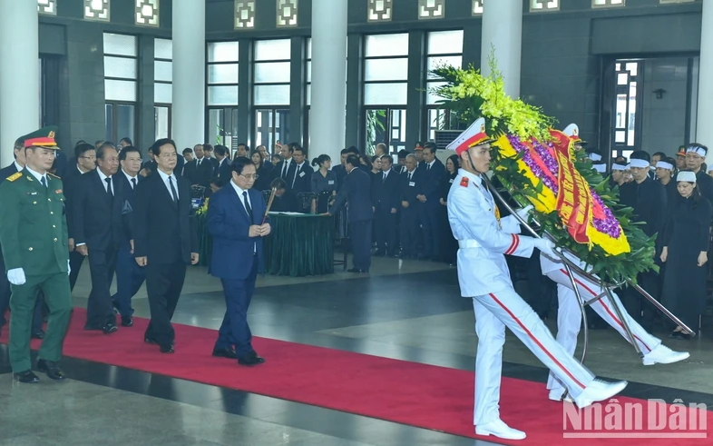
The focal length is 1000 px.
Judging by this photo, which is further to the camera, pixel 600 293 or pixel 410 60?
pixel 410 60

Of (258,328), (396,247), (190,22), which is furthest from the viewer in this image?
(190,22)

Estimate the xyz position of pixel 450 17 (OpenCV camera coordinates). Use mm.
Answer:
(2037, -4447, 21594)

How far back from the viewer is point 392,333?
1002 cm

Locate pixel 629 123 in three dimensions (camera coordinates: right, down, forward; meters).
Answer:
(5.49, -1.98, 19.97)

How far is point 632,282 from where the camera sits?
6574 millimetres

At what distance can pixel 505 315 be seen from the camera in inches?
247

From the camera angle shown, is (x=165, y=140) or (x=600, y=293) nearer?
(x=600, y=293)

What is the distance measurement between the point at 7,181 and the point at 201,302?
446 centimetres

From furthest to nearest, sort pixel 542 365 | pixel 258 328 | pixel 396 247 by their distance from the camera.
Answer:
pixel 396 247
pixel 258 328
pixel 542 365

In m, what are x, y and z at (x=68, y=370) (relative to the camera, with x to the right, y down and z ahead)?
(-2.35, 1.20, 8.11)

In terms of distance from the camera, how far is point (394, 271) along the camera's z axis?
50.3 feet

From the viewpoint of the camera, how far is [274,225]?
14422 millimetres

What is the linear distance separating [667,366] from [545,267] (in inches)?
82.4

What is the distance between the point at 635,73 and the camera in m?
19.9

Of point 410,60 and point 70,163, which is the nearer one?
point 70,163

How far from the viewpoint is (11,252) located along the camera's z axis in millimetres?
7469

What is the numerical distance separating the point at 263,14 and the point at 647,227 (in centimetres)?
1581

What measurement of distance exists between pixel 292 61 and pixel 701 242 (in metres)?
15.4

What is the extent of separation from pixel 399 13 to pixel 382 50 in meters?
0.99

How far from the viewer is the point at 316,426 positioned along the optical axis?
21.3 feet

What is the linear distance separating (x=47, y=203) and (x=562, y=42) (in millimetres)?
14197

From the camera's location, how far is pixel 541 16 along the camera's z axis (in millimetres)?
20125
